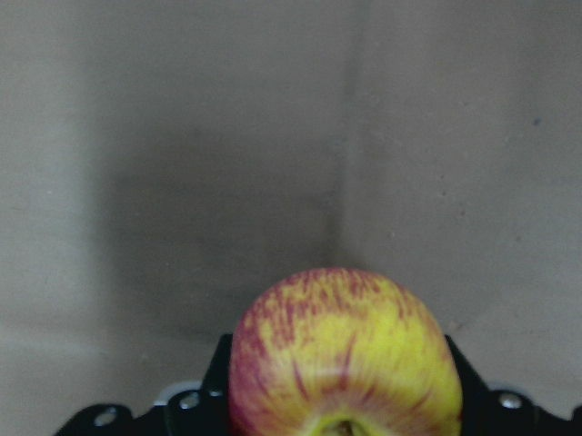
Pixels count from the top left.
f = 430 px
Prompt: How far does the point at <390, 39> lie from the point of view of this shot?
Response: About 138 millimetres

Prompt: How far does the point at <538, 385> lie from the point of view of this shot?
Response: About 173 millimetres

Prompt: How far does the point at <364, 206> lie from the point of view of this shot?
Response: About 155 millimetres

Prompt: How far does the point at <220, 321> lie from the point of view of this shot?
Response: About 173 millimetres

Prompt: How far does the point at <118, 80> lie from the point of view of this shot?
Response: About 147 millimetres

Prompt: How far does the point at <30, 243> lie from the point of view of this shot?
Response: About 169 millimetres

